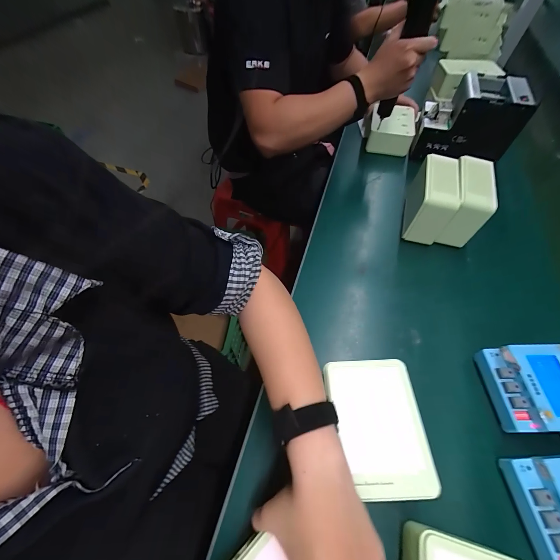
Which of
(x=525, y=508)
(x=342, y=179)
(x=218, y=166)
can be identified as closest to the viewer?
(x=525, y=508)

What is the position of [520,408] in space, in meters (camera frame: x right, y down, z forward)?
(0.298, 0.160, 0.325)

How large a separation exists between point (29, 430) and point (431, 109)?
851 millimetres

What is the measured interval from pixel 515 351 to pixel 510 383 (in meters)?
0.043

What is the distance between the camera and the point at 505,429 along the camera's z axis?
0.330m

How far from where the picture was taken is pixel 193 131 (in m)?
0.848

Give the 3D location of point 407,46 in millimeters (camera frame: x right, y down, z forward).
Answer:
(232, -424, 475)

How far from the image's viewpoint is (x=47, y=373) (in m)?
0.137

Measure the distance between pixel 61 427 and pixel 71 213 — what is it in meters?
0.120

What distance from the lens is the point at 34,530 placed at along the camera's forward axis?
13.3 cm

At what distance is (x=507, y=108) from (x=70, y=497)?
2.765 feet

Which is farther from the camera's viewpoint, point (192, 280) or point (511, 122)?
point (511, 122)

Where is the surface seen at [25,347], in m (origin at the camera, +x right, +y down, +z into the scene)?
(-0.129, 0.034, 0.132)

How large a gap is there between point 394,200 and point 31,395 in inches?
24.91

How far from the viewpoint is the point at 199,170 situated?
98.8 cm

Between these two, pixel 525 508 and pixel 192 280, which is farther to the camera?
pixel 525 508

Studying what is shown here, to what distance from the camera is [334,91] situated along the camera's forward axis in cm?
52.1

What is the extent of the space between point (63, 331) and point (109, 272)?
0.189 ft

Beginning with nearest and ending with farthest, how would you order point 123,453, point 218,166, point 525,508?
point 123,453 < point 525,508 < point 218,166

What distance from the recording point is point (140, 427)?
0.199m

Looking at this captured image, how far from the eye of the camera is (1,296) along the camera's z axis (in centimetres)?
12.0

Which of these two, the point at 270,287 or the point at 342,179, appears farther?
the point at 342,179

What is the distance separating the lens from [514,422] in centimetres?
32.4
